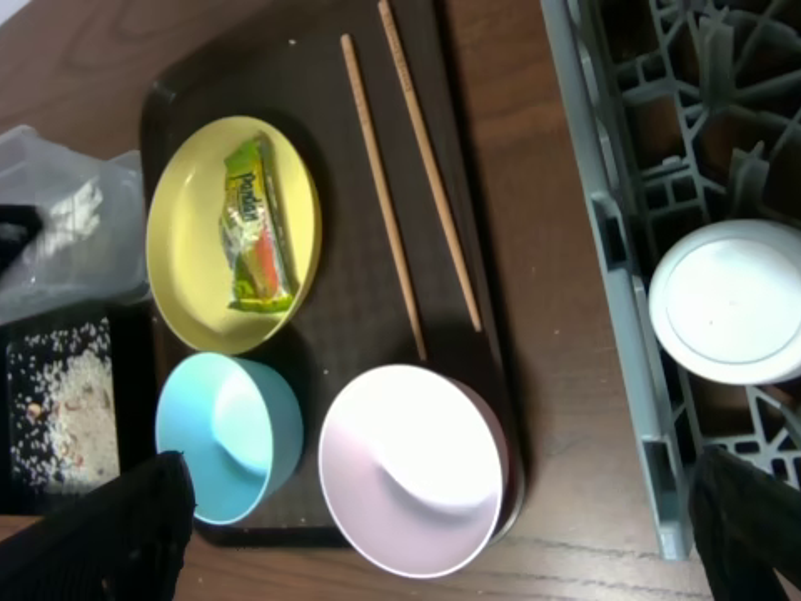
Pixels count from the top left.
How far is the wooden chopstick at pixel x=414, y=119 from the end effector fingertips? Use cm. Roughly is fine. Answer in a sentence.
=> Distance from the claw tips to the wooden chopstick at pixel x=414, y=119 is estimated at 30 cm.
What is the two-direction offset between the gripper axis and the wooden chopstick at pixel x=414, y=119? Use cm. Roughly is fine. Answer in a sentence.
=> To line the gripper up with the wooden chopstick at pixel x=414, y=119 in its own frame, it should move 1 cm to the left and 3 cm up.
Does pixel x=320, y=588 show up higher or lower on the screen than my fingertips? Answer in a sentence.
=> Pixel x=320, y=588 is lower in the frame.
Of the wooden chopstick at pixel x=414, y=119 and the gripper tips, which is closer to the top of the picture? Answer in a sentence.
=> The wooden chopstick at pixel x=414, y=119 is nearer the top of the picture than the gripper tips.
